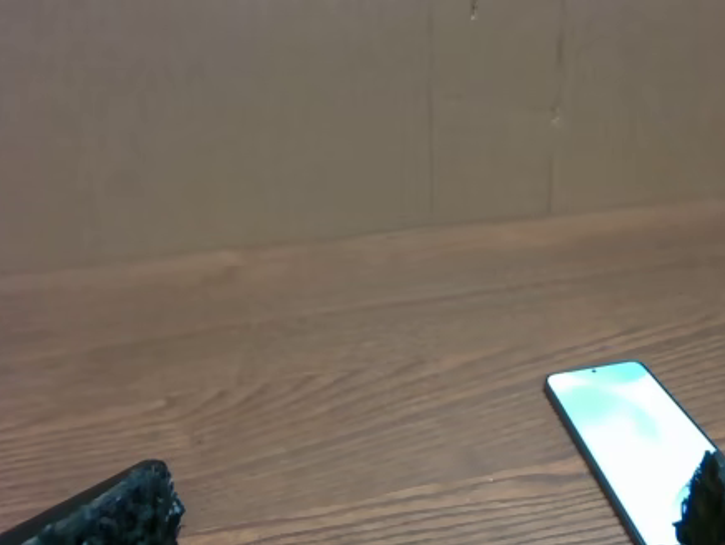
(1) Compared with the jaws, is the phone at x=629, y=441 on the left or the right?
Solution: Right.
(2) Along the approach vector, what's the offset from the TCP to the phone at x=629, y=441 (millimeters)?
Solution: 181 mm.
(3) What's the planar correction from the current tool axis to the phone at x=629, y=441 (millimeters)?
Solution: Right: 113 mm / down: 144 mm.
